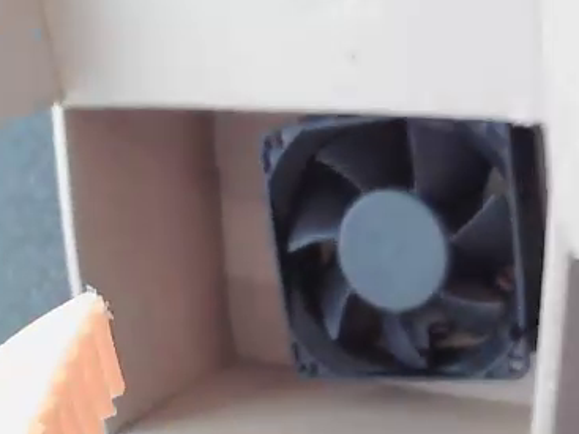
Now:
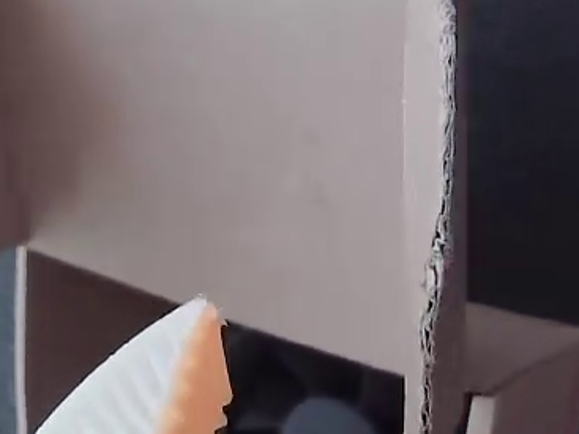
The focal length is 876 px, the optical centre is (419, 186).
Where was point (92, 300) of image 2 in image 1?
[127, 149]
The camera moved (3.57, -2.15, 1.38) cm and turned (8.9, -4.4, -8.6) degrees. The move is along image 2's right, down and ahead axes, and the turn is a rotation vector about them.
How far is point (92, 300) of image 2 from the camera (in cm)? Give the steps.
Same point in image 1: (127, 149)
Lens distortion: too large to triangulate
Depth by eye ≈ 29.2 cm
